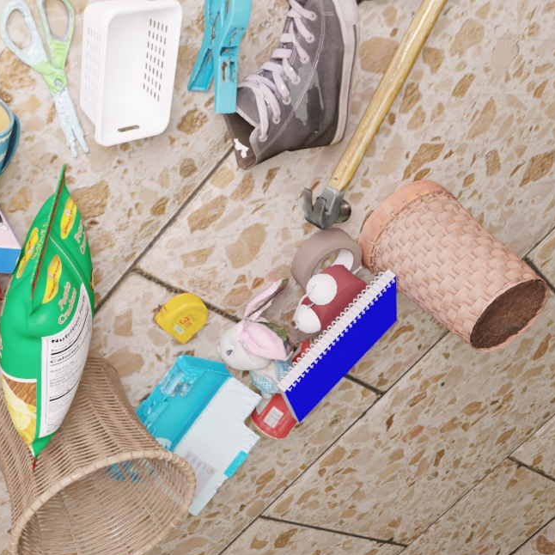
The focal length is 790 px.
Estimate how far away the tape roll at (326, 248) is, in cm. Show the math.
Opposite edges: (291, 273), (360, 247)
True size ~ 9.9 cm
Apparent size = sqrt((360 - 291)**2 + (273 - 247)**2) = 74 px
Distance from the camera = focal length * true size / apparent size = 790 * 9.9 / 74 = 105.7 cm
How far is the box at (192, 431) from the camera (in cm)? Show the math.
Opposite edges: (181, 355), (196, 514)
True size ~ 23.2 cm
Apparent size = sqrt((196 - 181)**2 + (514 - 355)**2) = 160 px
Distance from the camera = focal length * true size / apparent size = 790 * 23.2 / 160 = 114.5 cm
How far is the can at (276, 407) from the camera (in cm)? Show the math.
Opposite edges: (314, 341), (255, 427)
True size ~ 15.8 cm
Apparent size = sqrt((314 - 255)**2 + (427 - 341)**2) = 104 px
Distance from the camera = focal length * true size / apparent size = 790 * 15.8 / 104 = 120.0 cm
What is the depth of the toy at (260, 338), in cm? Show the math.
Opposite edges: (270, 285), (270, 397)
True size ~ 15.5 cm
Apparent size = 397 - 285 = 112 px
Distance from the camera = focal length * true size / apparent size = 790 * 15.5 / 112 = 109.3 cm
